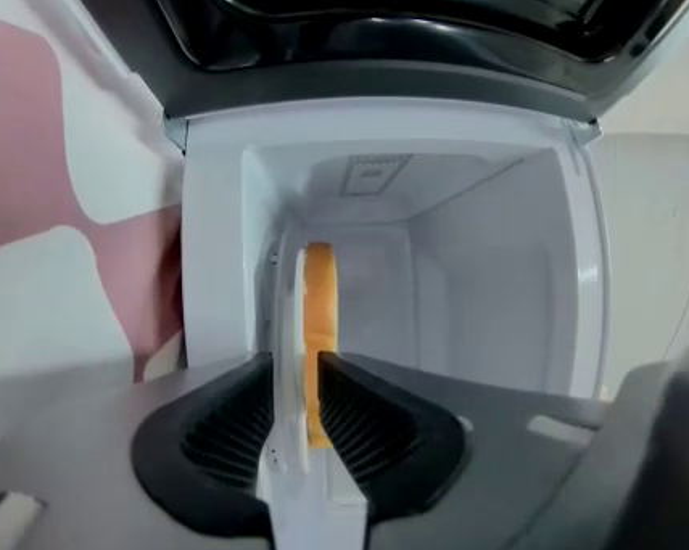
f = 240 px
Camera-wise, the spot at (239, 94) or the bread at (319, 312), which is closer?
A. the spot at (239, 94)
B. the bread at (319, 312)
Answer: A
Give the depth of the spot at (495, 164) relative to the camera.
A. 102 mm
B. 145 mm
C. 71 mm
D. 49 mm
Answer: B
How far is the spot at (127, 92) from where the picture was taken?
A. 33 mm
B. 54 mm
Answer: B
Find the depth of the spot at (350, 90).
A. 172 mm
B. 37 mm
C. 372 mm
D. 80 mm
Answer: D
300 mm: is the spot at (527, 158) farther than that from the camera?
A. No
B. Yes
Answer: A
